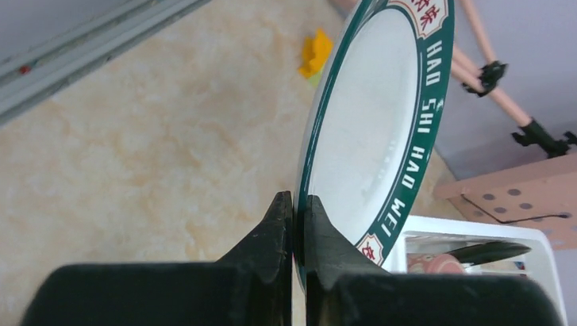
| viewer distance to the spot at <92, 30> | 0.375 meters. |
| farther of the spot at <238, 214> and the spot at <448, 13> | The spot at <238, 214>. |
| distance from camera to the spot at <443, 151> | 0.696 meters. |
